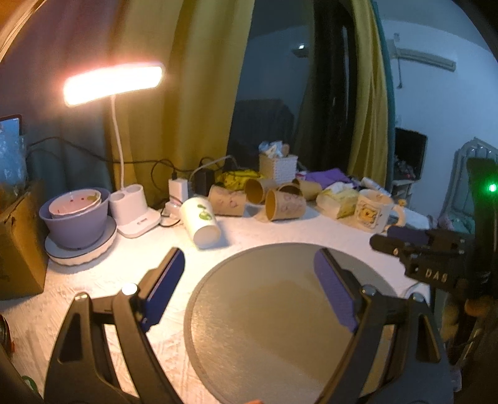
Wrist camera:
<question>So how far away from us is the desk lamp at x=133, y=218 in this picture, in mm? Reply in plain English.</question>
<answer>The desk lamp at x=133, y=218 sits 367 mm from the camera.</answer>
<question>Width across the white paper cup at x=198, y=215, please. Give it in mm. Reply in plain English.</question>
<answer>The white paper cup at x=198, y=215 is roughly 58 mm across.</answer>
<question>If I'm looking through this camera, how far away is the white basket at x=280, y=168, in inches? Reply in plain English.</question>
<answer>From the viewpoint of this photo, the white basket at x=280, y=168 is 23.0 in away.</answer>
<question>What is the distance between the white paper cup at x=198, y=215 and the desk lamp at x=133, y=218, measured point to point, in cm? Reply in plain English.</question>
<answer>The white paper cup at x=198, y=215 and the desk lamp at x=133, y=218 sit about 16.7 cm from each other.</answer>
